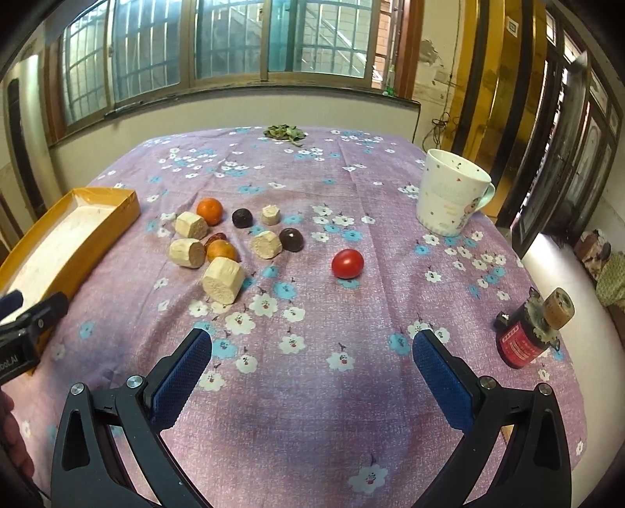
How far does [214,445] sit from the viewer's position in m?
0.119

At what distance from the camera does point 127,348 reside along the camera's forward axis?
0.523 feet

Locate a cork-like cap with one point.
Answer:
[558,308]

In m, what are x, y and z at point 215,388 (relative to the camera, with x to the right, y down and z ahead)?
(-0.071, 0.095, 0.151)

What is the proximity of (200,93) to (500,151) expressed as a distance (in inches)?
66.99

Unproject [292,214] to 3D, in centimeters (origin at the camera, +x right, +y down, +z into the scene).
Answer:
(-2.4, -6.0, 31.1)

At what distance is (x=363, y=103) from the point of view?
1.106 metres

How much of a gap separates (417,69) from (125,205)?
149.9 cm

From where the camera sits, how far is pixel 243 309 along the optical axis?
0.661 feet

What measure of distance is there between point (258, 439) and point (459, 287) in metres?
0.248

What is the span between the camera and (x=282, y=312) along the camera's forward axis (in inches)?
8.19

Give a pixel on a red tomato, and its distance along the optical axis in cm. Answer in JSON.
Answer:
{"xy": [348, 264], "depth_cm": 22.7}

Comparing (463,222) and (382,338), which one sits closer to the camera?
(382,338)

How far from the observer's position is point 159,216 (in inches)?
10.98

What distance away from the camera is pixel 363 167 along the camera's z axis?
454 mm

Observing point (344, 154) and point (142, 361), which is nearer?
point (142, 361)

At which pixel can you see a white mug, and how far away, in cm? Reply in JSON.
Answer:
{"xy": [449, 195], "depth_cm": 26.2}

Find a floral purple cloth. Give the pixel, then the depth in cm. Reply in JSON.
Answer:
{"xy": [313, 410], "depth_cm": 14.5}

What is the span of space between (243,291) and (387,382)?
0.149 metres

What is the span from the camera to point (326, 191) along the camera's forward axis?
363 millimetres

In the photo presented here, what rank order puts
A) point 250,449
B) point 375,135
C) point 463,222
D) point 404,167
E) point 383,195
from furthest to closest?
point 375,135
point 404,167
point 383,195
point 463,222
point 250,449
